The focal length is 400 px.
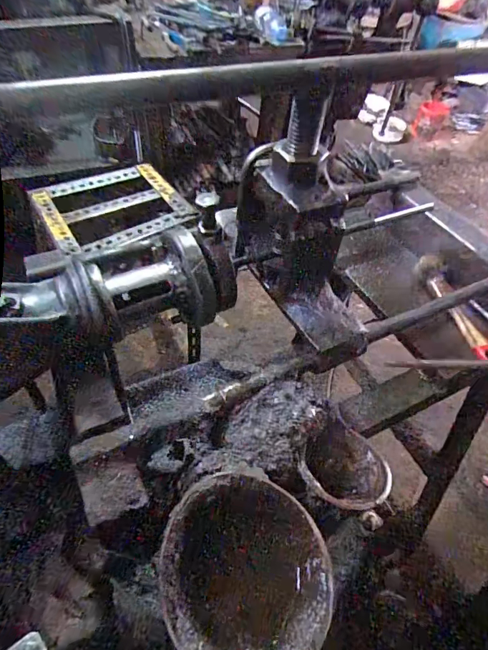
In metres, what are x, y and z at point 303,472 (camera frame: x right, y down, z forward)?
(0.047, 0.118, 0.321)

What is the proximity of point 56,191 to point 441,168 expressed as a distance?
6.561 feet

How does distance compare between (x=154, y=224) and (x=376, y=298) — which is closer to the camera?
(x=376, y=298)

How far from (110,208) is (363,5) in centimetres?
111.8

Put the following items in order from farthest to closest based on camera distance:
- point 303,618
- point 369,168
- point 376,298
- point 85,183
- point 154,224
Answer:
point 369,168 → point 85,183 → point 154,224 → point 376,298 → point 303,618

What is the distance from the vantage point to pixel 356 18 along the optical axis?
1.260 metres

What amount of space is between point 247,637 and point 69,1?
1503 mm

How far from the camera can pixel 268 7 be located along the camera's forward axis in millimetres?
1165

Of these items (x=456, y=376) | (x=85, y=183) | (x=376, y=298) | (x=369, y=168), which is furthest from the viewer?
(x=369, y=168)

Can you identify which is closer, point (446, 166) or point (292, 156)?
point (292, 156)

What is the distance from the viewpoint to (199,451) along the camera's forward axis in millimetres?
313

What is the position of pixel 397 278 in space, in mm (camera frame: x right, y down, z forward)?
(203, -62, 531)

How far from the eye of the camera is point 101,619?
0.999 feet

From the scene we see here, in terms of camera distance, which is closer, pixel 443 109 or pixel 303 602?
pixel 303 602

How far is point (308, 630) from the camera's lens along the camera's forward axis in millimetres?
273

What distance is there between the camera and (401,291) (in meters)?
0.527

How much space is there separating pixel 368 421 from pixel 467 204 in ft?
5.894

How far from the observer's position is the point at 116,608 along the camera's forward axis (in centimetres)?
31.2

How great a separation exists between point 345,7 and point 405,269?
3.817 feet

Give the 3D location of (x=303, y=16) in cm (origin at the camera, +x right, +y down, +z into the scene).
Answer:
(17.8, -93.2, 121.2)

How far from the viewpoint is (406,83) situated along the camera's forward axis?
2.265 meters

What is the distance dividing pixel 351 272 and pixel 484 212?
1.669 metres

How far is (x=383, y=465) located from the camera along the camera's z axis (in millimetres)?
355
